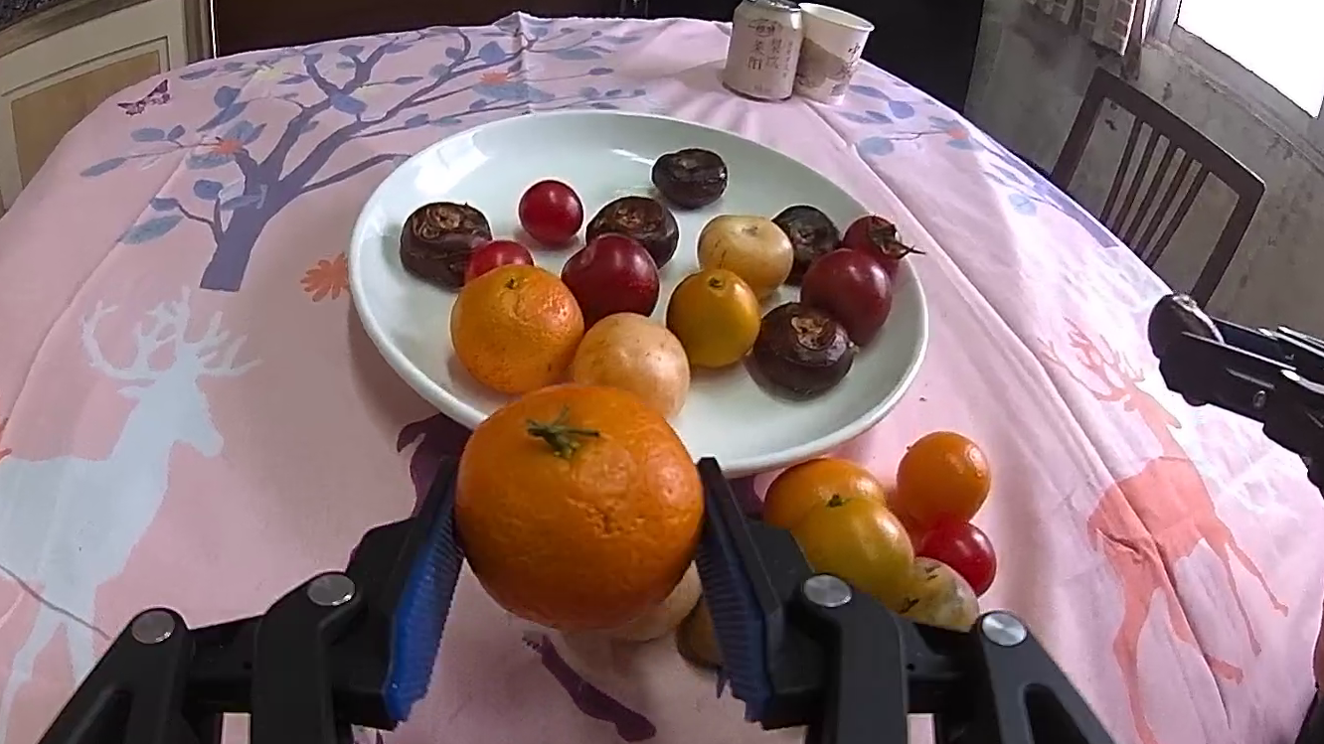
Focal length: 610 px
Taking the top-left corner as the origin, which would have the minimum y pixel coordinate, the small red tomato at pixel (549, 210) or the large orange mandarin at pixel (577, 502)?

the small red tomato

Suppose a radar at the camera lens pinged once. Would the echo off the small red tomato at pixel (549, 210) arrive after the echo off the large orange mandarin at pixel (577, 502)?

yes

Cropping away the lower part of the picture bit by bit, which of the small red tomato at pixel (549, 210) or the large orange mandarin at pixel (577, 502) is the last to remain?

the small red tomato

